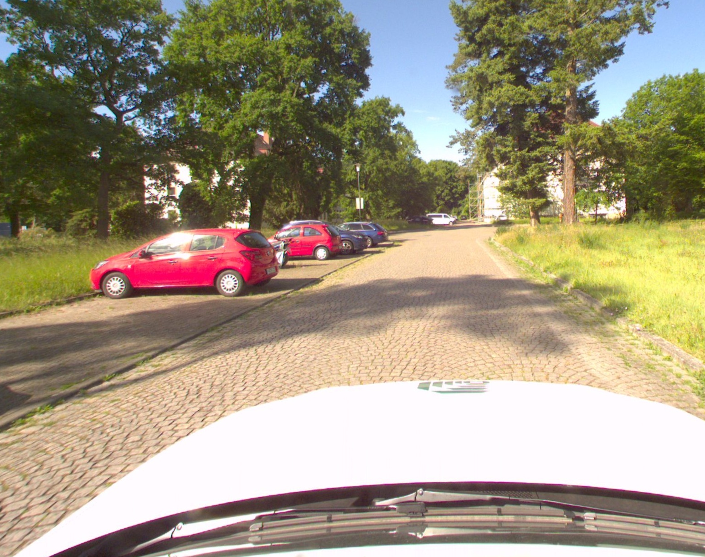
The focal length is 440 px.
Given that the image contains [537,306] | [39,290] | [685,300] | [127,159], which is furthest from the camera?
[127,159]

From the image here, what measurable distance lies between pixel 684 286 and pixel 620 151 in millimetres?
21248

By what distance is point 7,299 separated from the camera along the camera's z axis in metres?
10.2

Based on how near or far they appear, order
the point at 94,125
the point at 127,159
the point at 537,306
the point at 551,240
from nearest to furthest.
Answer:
the point at 537,306 < the point at 551,240 < the point at 94,125 < the point at 127,159

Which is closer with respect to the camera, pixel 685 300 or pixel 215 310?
pixel 685 300

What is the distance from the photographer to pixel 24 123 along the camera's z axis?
29.2 m

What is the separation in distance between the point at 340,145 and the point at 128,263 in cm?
3404

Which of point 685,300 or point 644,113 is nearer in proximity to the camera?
point 685,300

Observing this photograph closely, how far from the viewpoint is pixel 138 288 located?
36.8 feet

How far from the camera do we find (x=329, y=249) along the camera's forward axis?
1829cm

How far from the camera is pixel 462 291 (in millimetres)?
8660

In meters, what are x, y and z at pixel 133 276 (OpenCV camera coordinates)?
(-4.58, -0.15, 11.04)

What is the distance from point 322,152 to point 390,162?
3421 cm

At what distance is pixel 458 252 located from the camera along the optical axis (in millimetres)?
17799

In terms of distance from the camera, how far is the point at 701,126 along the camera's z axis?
29.2m

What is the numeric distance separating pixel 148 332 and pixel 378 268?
280 inches

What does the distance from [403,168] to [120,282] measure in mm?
66074

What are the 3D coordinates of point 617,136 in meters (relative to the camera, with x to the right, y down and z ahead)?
(15.00, -7.83, 21.81)

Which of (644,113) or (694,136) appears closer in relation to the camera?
(694,136)

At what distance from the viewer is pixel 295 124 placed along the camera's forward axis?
120ft

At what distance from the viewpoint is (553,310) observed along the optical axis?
21.8 ft

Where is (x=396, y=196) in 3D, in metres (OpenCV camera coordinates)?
(8.15, -14.29, 77.39)

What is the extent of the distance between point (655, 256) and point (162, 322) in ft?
39.5
